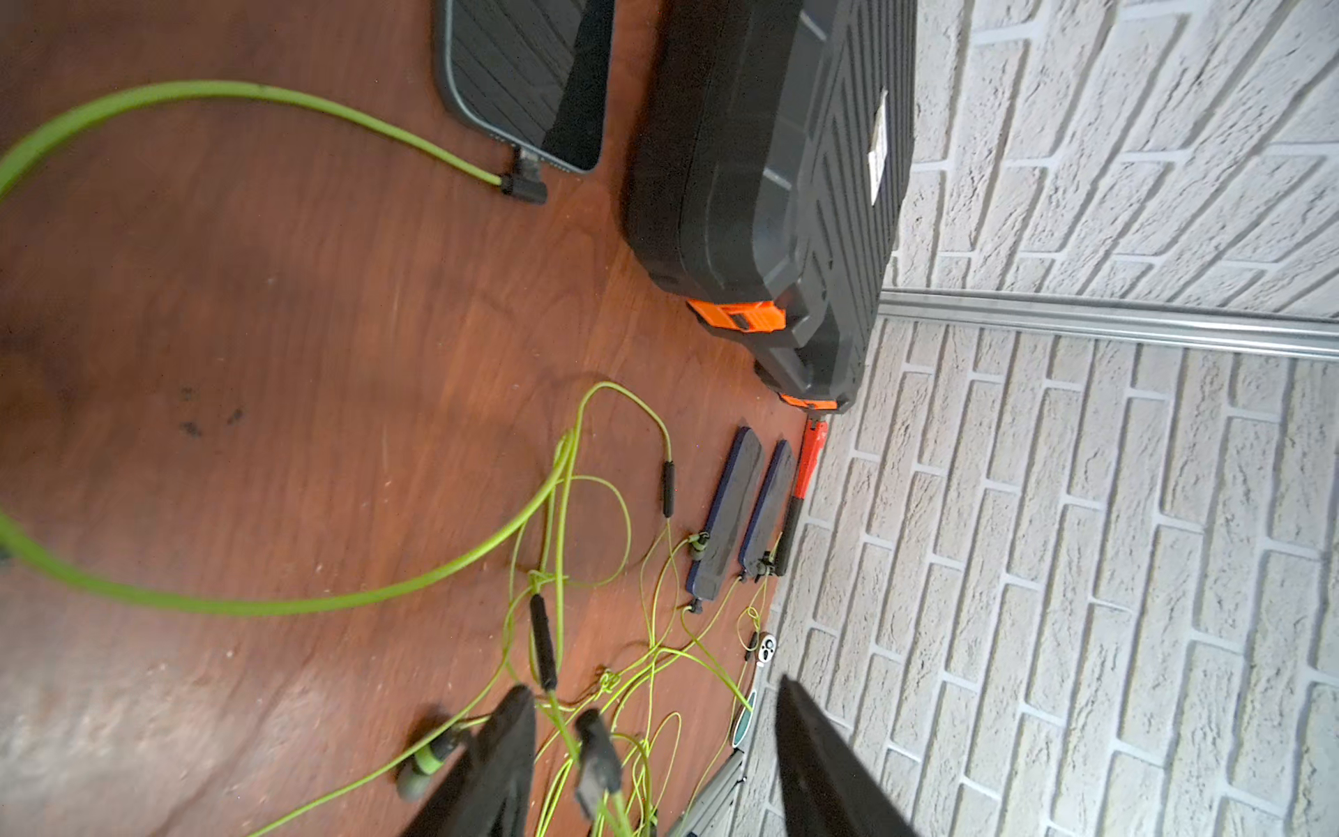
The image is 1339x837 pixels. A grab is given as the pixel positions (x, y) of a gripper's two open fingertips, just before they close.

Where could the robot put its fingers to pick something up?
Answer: [[491, 646], [557, 626]]

